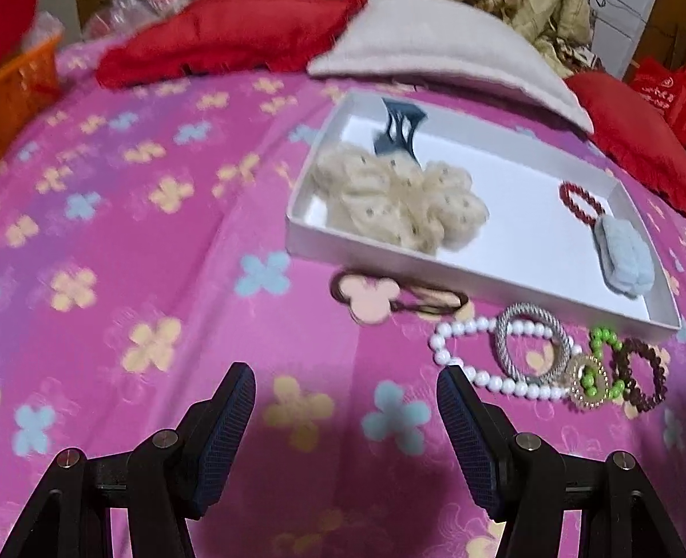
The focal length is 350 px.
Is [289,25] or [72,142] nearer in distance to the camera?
[72,142]

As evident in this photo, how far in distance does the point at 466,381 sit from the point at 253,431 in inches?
4.48

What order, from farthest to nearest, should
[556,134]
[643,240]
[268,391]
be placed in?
[556,134], [643,240], [268,391]

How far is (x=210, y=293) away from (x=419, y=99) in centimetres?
35.8

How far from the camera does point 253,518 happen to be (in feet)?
0.448

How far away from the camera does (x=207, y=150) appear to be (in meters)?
0.294

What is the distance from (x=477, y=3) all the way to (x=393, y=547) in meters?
1.118

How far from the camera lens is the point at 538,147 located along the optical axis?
1.063 ft

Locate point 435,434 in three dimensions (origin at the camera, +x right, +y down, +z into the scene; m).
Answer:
(0.050, 0.083, 0.172)

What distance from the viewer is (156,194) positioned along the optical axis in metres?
0.255

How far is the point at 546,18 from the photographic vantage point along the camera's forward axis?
0.693m

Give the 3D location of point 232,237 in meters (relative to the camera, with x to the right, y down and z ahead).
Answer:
(-0.075, -0.029, 0.232)

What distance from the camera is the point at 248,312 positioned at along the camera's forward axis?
202mm

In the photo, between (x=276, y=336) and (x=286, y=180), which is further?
(x=286, y=180)

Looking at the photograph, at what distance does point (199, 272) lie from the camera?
0.703ft

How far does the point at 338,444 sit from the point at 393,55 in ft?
1.442

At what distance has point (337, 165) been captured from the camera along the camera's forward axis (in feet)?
0.763

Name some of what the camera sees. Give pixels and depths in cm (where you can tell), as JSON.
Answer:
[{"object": "brown hair tie", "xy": [395, 299]}, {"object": "cream scrunchie", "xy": [404, 205], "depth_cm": 22.1}, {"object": "silver hair tie", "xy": [527, 342]}, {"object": "pink flowered sheet", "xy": [121, 256], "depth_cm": 21.6}, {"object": "red bead bracelet", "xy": [581, 202]}, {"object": "white pearl bracelet", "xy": [470, 372]}]
